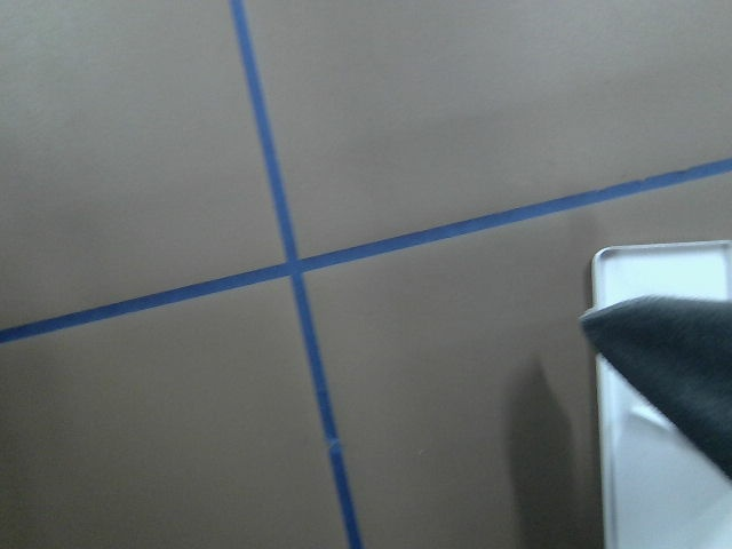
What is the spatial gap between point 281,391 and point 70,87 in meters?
0.282

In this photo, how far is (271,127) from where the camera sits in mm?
402

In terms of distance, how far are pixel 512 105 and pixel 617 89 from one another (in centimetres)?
7.9

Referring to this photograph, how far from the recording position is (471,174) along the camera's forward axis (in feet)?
1.313

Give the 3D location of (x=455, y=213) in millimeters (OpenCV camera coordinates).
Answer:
(67, -48, 400)

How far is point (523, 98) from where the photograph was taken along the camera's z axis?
400 millimetres

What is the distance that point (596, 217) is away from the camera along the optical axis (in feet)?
1.308

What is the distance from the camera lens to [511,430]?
397 millimetres

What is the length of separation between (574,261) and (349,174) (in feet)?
0.594

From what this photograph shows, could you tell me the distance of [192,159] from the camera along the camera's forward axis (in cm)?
40.3

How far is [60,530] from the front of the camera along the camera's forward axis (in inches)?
15.74

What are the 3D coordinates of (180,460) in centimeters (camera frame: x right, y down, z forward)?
(-14.0, 13.7, 40.0)

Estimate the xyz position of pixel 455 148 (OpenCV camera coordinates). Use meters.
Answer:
(0.067, -0.098, 0.401)

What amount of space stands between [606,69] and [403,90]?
154 mm

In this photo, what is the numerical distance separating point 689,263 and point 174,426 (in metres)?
0.404

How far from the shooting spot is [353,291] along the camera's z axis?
0.400 metres

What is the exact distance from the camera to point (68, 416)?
0.401m

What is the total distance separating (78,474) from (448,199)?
0.348 m
